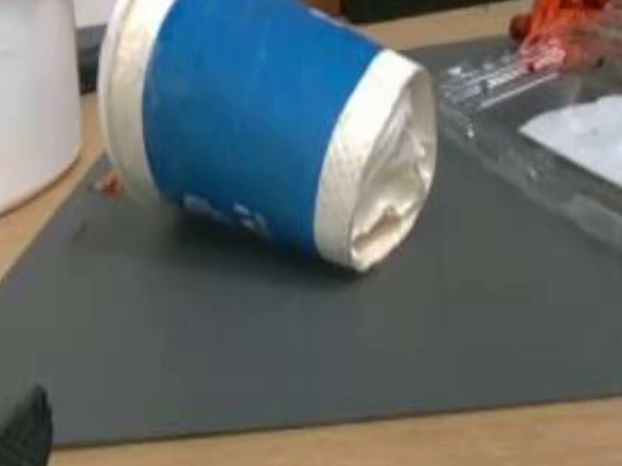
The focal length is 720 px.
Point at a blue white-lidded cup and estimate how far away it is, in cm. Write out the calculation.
Position in the image: (256, 113)
Edges: (105, 42), (435, 157)
Size in pixels = √((435 - 105)² + (157 - 42)²) = 349 px
Real size ≈ 13.2 cm
Distance from the camera = focal length · real size / size in pixels = 720 · 13.2 / 349 = 27.2 cm
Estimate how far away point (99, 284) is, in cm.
28.5
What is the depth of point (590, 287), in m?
0.23
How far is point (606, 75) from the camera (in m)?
0.37
